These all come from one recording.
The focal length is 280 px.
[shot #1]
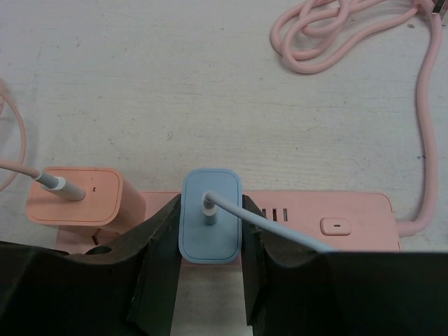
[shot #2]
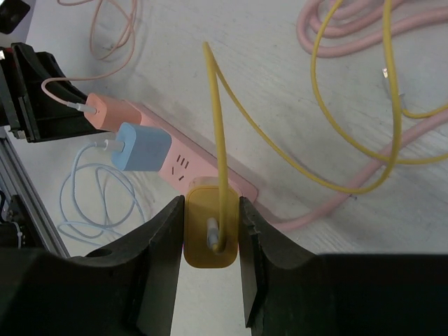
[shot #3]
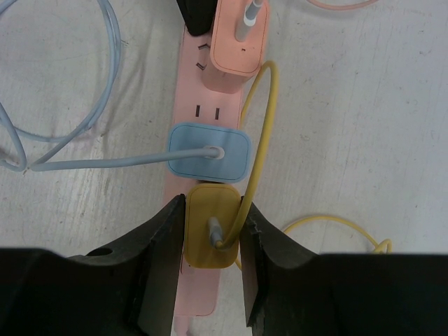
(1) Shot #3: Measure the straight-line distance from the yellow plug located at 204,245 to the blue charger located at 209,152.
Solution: It's about 0.045 meters.
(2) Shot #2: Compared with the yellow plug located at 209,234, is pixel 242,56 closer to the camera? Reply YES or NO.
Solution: NO
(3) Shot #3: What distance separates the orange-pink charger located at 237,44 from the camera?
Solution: I'd say 0.134 meters.
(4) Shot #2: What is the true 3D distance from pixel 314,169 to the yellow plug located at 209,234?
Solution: The distance is about 0.122 meters.
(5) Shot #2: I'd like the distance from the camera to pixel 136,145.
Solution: Pixel 136,145 sits about 0.241 meters away.
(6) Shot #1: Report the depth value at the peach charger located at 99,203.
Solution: Depth: 0.120 meters.
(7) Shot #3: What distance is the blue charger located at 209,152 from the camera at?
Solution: The camera is 0.123 meters from the blue charger located at 209,152.
